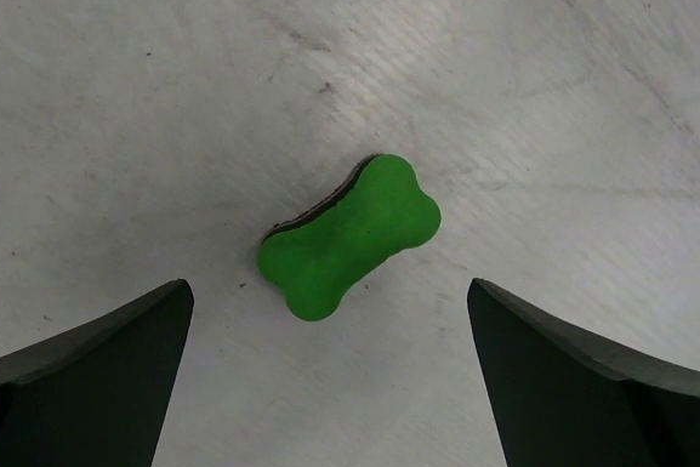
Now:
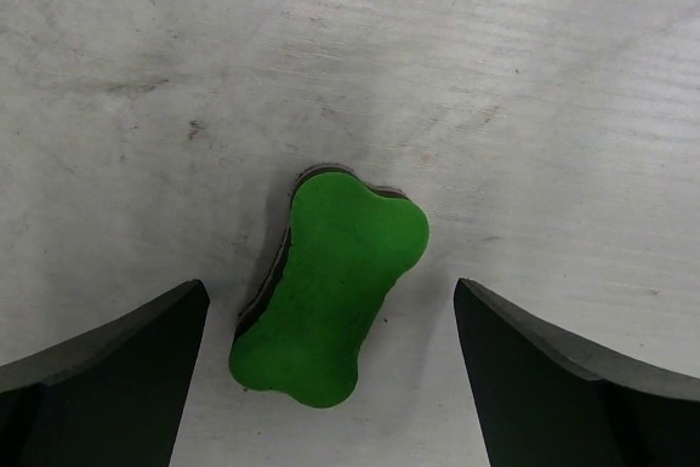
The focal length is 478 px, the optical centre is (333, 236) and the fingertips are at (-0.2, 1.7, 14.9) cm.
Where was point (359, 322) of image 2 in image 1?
[362, 266]
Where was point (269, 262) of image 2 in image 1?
[320, 199]
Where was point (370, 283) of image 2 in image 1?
[385, 241]
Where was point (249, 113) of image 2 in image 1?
[365, 98]
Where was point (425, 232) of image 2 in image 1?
[435, 227]
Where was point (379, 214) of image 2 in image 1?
[415, 200]
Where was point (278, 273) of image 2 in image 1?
[327, 206]
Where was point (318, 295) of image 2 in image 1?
[348, 232]
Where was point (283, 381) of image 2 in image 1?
[287, 282]
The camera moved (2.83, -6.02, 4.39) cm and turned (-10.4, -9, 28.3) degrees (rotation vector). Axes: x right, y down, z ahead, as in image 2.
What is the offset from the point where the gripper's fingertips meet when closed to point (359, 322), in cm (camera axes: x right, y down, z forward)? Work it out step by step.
Same point in image 1: (362, 266)
Lens distortion: small
Without the rotation = (362, 266) rotated by (10.4, 9, -28.3) degrees = (426, 145)
Disparity in y = 145 - 322 = -177 px
Pixels from centre = 145 - 236 = -91 px
Depth = (focal length · move down - pixels from centre · move ahead) / disparity = (478 · (-6.02) - (-91) · 4.39) / (-177) = (-2877.56 - (-399.49)) / (-177) = -2478.07 / (-177) = 14.0 cm
Right of the camera = (x - centre x) · depth / focal length = (359 - 333) · 14.0 / 478 = 0.8 cm
Down from the camera = (y - centre y) · depth / focal length = (322 - 236) · 14.0 / 478 = 2.5 cm
Offset = (right, down, depth) - fingertips = (0.8, 2.5, 14.0) - (-0.2, 1.7, 14.9) = (1.0, 0.8, -0.9) cm
Would the fingertips close on that exact spot? yes
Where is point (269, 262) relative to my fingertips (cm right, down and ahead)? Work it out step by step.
Same point in image 1: (320, 199)
Lens distortion: small
Without the rotation = (320, 199) rotated by (10.4, 9, -28.3) degrees = (355, 105)
Disparity in y = 105 - 262 = -157 px
Pixels from centre = 105 - 236 = -131 px
Depth = (focal length · move down - pixels from centre · move ahead) / disparity = (478 · (-6.02) - (-131) · 4.39) / (-157) = (-2877.56 - (-575.09)) / (-157) = -2302.47 / (-157) = 14.7 cm
Right of the camera = (x - centre x) · depth / focal length = (269 - 333) · 14.7 / 478 = -2.0 cm
Down from the camera = (y - centre y) · depth / focal length = (262 - 236) · 14.7 / 478 = 0.8 cm
Offset = (right, down, depth) - fingertips = (-2.0, 0.8, 14.7) - (-0.2, 1.7, 14.9) = (-1.8, -0.9, -0.2) cm
Would the fingertips close on that exact spot? yes
